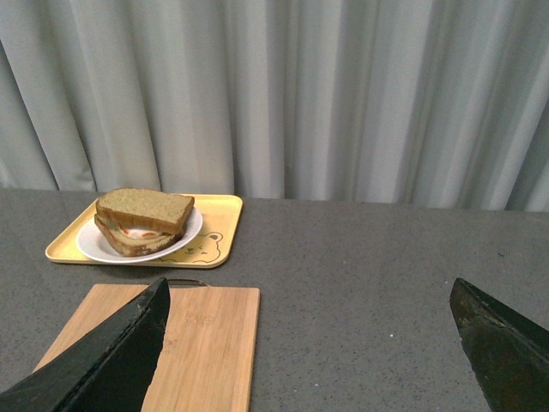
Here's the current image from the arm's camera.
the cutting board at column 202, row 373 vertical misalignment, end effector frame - 26 cm down.
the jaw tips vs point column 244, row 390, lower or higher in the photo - Higher.
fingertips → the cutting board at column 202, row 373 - 31 cm.
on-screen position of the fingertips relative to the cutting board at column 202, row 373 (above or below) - Above.
